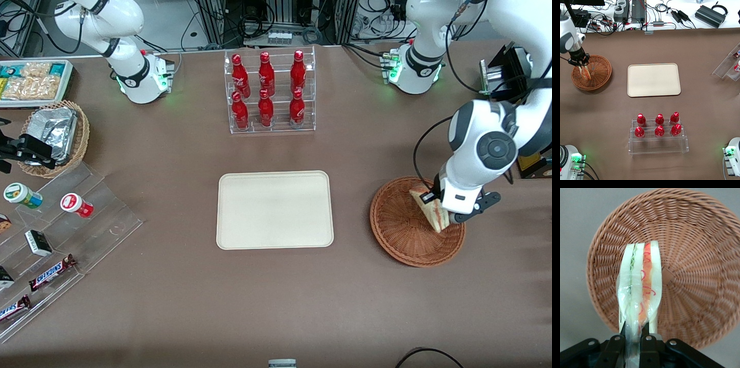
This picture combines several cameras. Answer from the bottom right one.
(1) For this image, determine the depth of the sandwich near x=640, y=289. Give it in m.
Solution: 0.151
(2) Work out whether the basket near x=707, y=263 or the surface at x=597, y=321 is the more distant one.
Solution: surface at x=597, y=321
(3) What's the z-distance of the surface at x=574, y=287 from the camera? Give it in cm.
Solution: 33.6
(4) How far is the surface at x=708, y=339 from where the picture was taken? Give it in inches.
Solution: 10.4
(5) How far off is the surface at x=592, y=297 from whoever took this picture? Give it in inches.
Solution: 10.9
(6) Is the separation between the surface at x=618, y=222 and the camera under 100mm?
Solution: no
